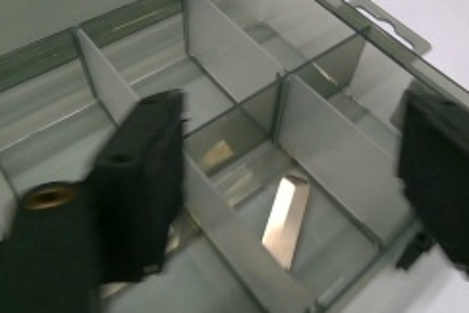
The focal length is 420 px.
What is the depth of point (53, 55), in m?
0.156
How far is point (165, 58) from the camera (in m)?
0.200
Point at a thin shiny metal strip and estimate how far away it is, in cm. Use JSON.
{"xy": [280, 240], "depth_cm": 15.3}
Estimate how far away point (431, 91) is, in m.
0.163
